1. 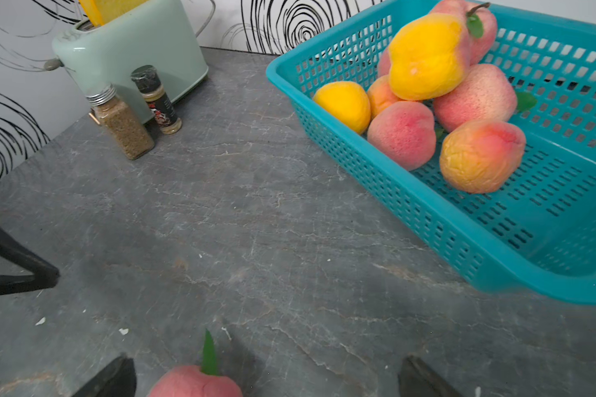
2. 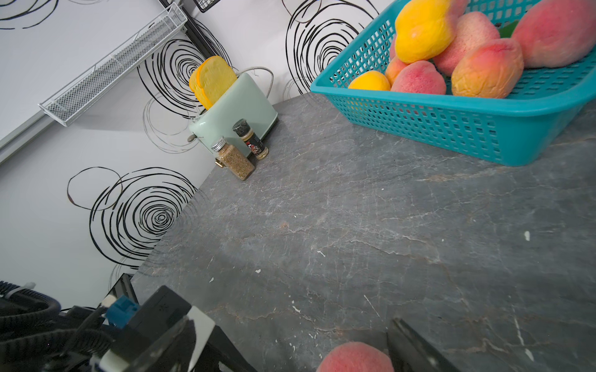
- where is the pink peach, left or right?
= right
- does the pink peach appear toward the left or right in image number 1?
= right
